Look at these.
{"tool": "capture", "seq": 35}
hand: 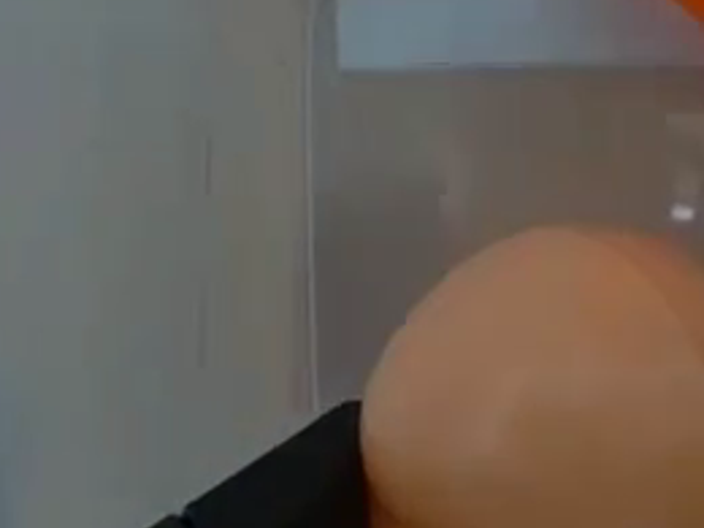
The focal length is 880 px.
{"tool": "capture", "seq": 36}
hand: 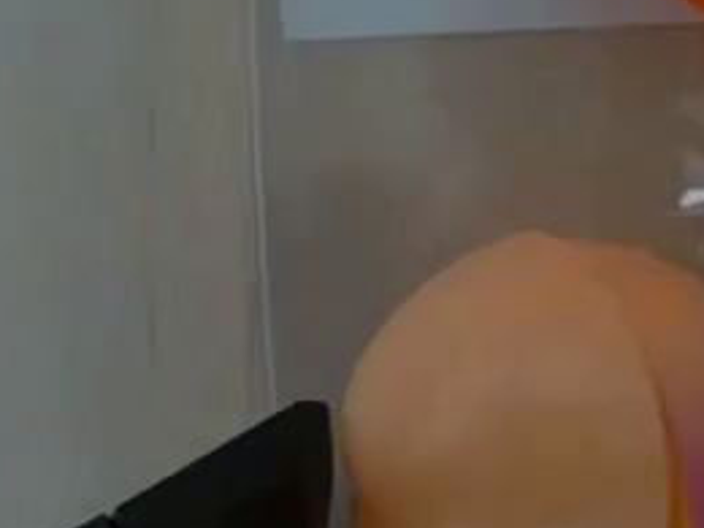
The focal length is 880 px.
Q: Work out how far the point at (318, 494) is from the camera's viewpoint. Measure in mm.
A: ~100 mm.
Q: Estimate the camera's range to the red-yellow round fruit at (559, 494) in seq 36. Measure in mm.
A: ~90 mm.
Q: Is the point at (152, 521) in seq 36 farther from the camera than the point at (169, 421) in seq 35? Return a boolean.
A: False
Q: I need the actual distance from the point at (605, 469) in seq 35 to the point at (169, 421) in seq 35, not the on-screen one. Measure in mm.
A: ~83 mm.
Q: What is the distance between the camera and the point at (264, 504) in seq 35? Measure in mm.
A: ~78 mm.
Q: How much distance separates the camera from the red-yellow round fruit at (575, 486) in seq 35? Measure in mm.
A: ~78 mm.
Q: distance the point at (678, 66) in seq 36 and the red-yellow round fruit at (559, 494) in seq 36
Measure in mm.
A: ~59 mm.
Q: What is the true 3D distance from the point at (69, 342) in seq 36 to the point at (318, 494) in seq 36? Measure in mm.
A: ~57 mm.
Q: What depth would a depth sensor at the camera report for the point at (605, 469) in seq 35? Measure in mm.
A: ~78 mm.
